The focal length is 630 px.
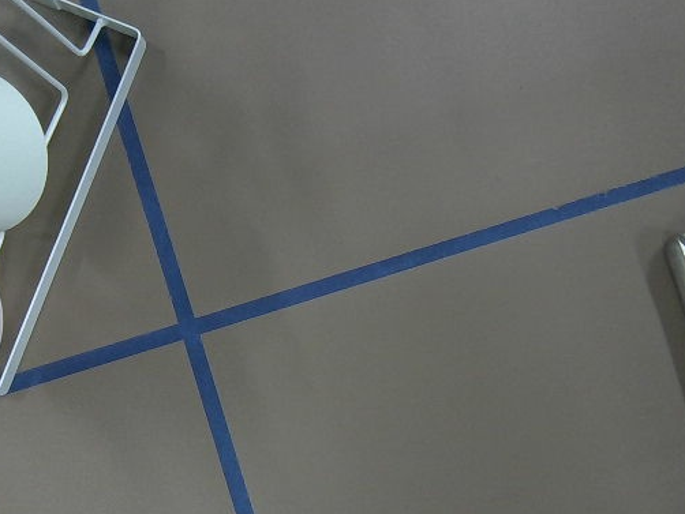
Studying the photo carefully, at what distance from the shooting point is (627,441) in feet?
1.265

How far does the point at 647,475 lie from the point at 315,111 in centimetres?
30.1

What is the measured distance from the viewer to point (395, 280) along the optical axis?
384 mm

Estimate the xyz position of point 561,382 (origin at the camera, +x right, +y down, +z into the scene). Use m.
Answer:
(0.133, 0.077, 0.386)

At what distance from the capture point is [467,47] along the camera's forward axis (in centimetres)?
40.0

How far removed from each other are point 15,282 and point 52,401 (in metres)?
0.072

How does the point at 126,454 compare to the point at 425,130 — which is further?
the point at 425,130

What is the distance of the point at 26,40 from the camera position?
381 mm

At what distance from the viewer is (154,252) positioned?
37.5cm

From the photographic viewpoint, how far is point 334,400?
37.5 cm

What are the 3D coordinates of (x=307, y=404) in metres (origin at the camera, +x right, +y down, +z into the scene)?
(-0.021, 0.088, 0.374)

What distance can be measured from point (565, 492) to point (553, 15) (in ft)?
0.970

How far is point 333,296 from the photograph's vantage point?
381 millimetres

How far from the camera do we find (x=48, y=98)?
0.377 meters

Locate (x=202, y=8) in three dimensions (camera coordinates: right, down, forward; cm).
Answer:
(-8.5, -15.1, 39.0)

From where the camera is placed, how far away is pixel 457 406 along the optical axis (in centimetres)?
38.0

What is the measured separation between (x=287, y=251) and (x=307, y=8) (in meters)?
0.150

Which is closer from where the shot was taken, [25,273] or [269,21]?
[25,273]

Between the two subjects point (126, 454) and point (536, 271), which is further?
point (536, 271)

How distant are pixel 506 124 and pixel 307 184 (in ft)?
0.424

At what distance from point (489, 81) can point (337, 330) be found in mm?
181
